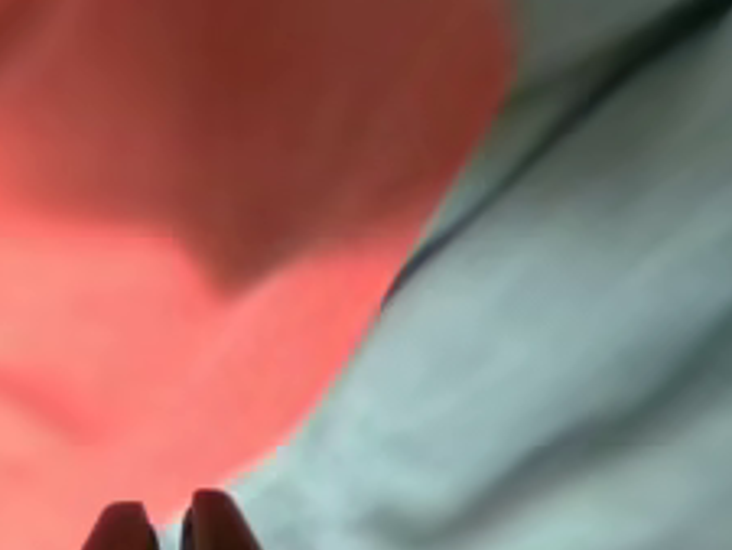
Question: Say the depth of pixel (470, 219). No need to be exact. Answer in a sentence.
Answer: In camera coordinates, pixel (470, 219) has a depth of 5 inches.

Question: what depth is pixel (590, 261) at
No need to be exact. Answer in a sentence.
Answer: The camera sees pixel (590, 261) at a depth of 5 inches.

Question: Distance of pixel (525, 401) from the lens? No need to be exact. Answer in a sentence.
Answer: The camera is separated from pixel (525, 401) by 6 inches.

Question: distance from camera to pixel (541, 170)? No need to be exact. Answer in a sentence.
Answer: The distance between the lens and pixel (541, 170) is 5 inches.

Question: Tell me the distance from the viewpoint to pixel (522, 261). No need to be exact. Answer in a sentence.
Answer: Pixel (522, 261) has a depth from the camera of 5 inches.

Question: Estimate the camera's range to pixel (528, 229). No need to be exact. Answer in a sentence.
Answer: Along the camera's viewing axis, pixel (528, 229) is 5 inches out.

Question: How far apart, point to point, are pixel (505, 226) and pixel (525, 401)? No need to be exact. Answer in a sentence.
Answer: The distance from pixel (505, 226) to pixel (525, 401) is 1 inch.

